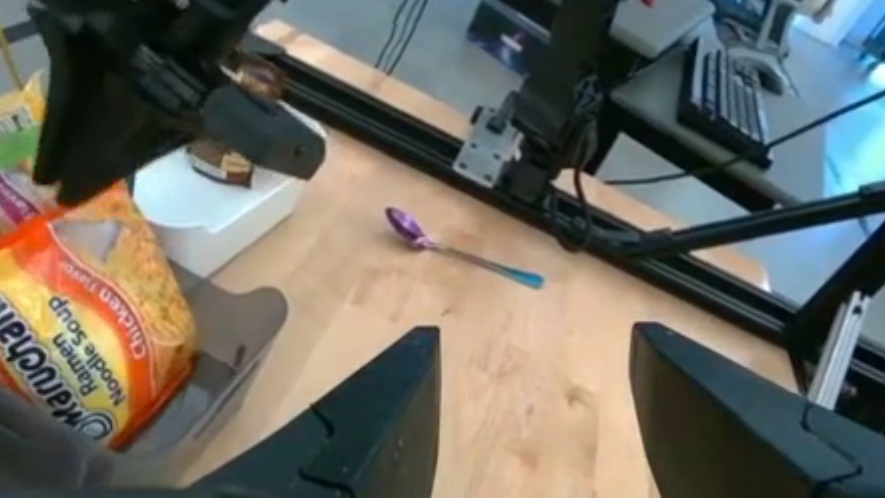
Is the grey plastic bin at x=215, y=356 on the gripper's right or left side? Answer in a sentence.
I'm going with left.
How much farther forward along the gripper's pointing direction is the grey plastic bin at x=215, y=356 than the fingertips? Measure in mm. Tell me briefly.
286mm.
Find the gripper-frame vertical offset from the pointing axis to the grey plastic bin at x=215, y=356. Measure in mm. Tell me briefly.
A correction of 173mm down.
